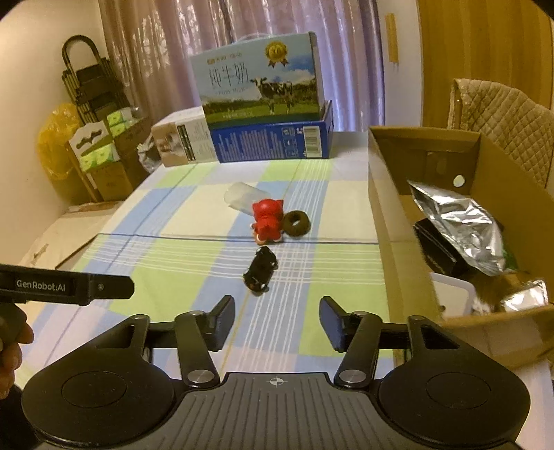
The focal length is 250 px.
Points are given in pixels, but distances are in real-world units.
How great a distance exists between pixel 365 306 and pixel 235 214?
27.4cm

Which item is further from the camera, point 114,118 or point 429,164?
point 114,118

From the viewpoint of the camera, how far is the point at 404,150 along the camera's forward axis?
356 mm

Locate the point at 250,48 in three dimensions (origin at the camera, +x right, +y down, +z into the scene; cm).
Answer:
(-5.1, -38.5, 42.0)

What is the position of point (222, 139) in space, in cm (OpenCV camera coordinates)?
(-12.8, -23.7, 57.8)

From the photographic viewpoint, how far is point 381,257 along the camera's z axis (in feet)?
1.058

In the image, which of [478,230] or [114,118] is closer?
[478,230]

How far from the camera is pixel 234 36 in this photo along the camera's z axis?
43.82 inches

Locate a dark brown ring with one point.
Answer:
[296, 223]

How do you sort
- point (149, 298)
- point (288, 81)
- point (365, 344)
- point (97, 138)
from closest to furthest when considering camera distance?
1. point (365, 344)
2. point (149, 298)
3. point (288, 81)
4. point (97, 138)

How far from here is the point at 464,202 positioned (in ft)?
0.800

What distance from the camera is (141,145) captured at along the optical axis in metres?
1.061

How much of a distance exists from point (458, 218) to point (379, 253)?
0.120 metres

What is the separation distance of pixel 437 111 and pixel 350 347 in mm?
748

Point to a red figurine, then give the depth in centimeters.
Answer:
(266,220), 37.6 centimeters

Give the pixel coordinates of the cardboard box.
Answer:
(384, 208)

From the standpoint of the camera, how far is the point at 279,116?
0.516 m

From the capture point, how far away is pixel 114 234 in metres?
0.477

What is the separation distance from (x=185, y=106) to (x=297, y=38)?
4.272ft

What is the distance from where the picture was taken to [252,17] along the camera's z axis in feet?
3.424
